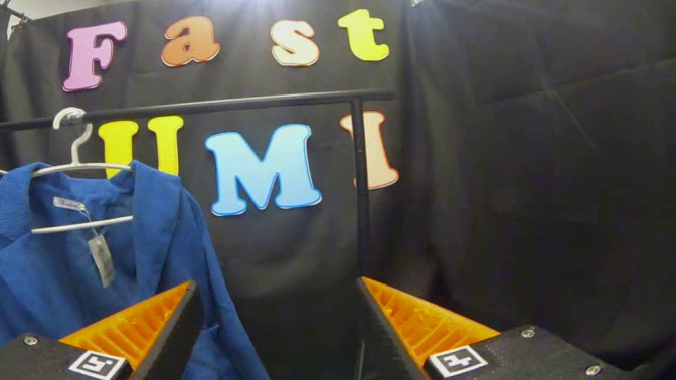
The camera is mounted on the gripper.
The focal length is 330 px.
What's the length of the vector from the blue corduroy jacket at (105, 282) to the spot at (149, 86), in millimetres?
roughly 930 mm

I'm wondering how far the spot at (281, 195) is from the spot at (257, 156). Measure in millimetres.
roughly 167 mm

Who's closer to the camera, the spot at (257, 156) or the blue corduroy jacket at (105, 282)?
the blue corduroy jacket at (105, 282)

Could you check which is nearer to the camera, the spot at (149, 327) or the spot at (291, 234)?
the spot at (149, 327)

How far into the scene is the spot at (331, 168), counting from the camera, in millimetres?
roughly 1074 mm

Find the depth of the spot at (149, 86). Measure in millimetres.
roughly 988 mm

